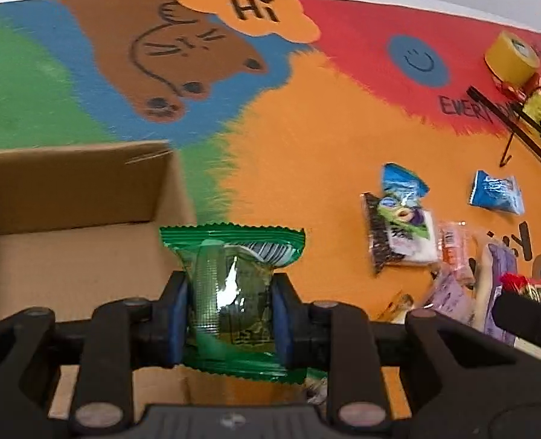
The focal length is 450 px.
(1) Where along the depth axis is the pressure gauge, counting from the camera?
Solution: There isn't a pressure gauge in this view.
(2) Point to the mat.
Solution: [326, 134]
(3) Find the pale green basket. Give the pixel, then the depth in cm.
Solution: I don't see any pale green basket in this image.
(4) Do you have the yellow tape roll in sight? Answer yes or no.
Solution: Yes.
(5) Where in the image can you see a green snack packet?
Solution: [232, 287]
